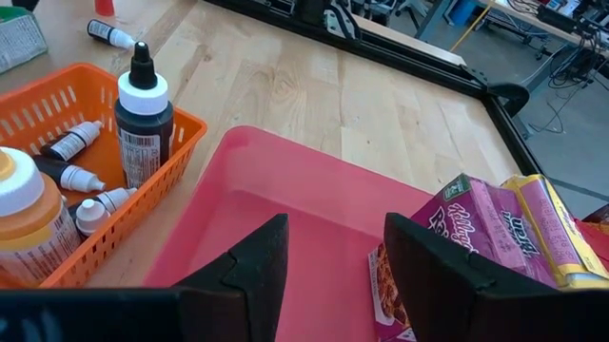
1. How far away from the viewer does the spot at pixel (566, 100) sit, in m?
3.32 meters
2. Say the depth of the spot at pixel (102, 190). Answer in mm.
227 millimeters
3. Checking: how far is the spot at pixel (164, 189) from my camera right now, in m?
0.23 meters
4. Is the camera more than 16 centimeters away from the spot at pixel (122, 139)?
Yes
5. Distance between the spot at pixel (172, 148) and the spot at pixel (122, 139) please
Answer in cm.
4 centimeters
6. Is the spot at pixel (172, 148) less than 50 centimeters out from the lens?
Yes
